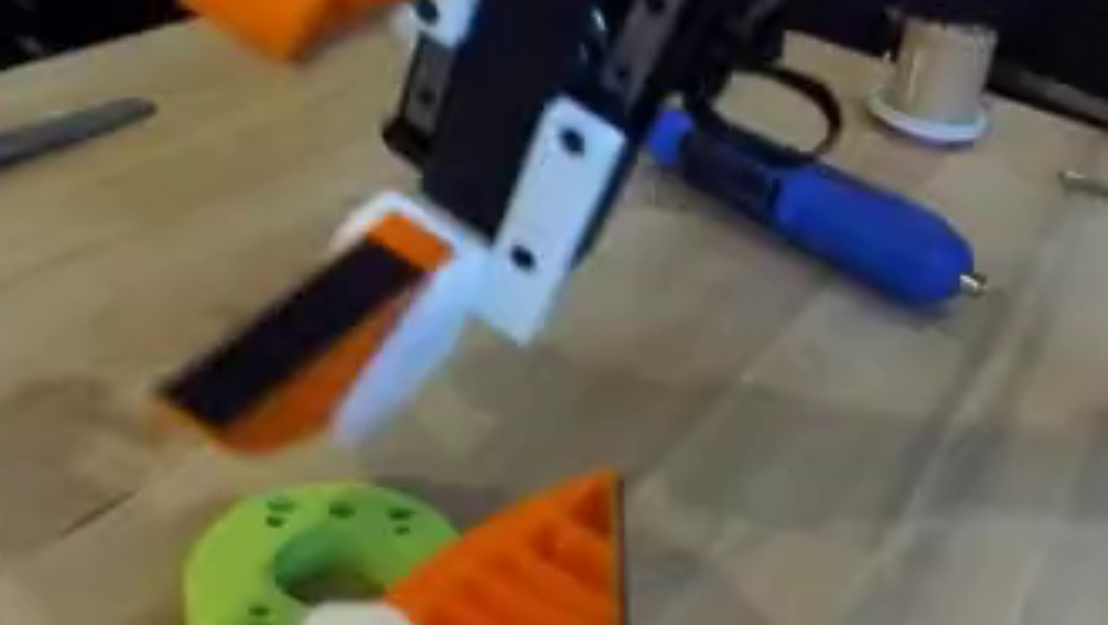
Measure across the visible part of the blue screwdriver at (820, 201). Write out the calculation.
Actual size ≈ 4.2 cm
Endpoints: (799, 245), (837, 170)
Size in the image = √((837 − 799)² + (245 − 170)²) = 84 px
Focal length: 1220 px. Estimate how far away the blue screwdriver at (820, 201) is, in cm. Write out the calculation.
Distance from the camera = focal length × actual size / size in the image = 1220 × 4.2 / 84 = 61.0 cm
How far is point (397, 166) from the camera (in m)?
0.657
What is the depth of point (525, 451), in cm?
47.1
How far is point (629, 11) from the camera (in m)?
0.256
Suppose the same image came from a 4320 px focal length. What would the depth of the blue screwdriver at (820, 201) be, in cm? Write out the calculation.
Distance from the camera = focal length × actual size / size in the image = 4320 × 4.2 / 84 = 216.0 cm
